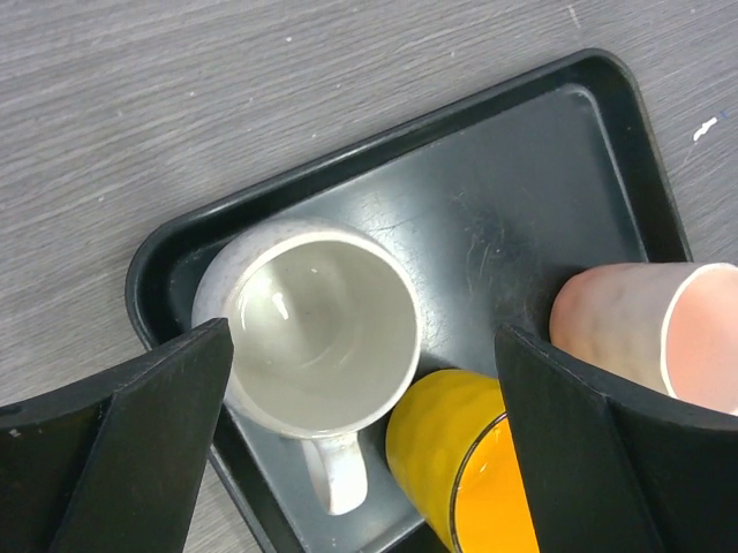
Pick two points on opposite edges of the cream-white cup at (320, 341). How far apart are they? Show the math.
Real span: about 9.2 cm
Opposite edges: (228, 243), (386, 411)
Apparent span = sqrt((386 - 228)^2 + (411 - 243)^2) = 231 px
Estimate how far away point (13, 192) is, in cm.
20.3
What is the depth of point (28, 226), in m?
0.205
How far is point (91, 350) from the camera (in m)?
0.216
